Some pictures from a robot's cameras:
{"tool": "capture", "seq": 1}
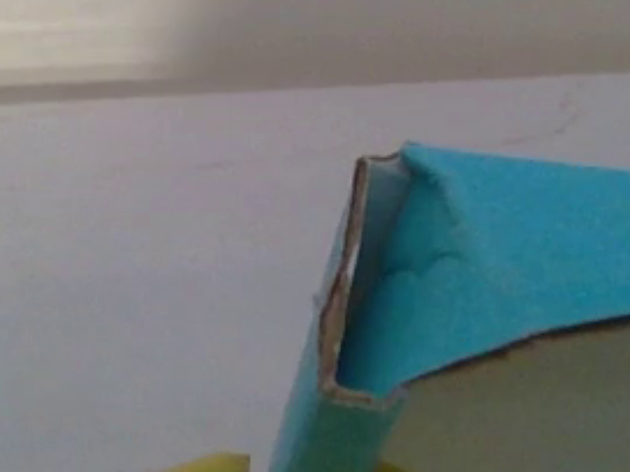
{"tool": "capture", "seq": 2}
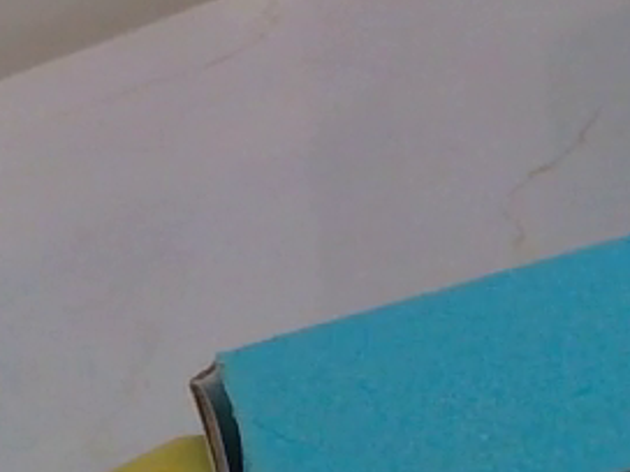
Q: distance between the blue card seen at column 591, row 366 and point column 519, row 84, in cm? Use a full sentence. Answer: From the blue card seen at column 591, row 366 to point column 519, row 84 it is 30.2 centimetres.
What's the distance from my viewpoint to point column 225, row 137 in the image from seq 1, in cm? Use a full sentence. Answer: Measured from the camera, point column 225, row 137 in the image from seq 1 is 40.2 centimetres away.
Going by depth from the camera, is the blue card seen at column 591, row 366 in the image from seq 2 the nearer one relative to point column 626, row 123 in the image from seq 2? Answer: Yep
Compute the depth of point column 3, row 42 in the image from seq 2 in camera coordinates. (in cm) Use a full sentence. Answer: From where the picture was taken, point column 3, row 42 in the image from seq 2 is about 46.0 centimetres away.
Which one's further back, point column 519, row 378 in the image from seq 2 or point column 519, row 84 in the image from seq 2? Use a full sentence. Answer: When point column 519, row 378 in the image from seq 2 and point column 519, row 84 in the image from seq 2 are compared by camera distance, the farther is point column 519, row 84 in the image from seq 2.
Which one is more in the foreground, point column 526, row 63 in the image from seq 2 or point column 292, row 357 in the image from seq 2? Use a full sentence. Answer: Looking at point column 526, row 63 in the image from seq 2 and point column 292, row 357 in the image from seq 2, the camera sits closer to point column 292, row 357 in the image from seq 2.
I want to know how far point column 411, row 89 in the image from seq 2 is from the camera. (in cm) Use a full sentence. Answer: Point column 411, row 89 in the image from seq 2 has a depth from the camera of 37.8 centimetres.
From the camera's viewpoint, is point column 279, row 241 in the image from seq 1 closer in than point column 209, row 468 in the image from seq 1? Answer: Nope
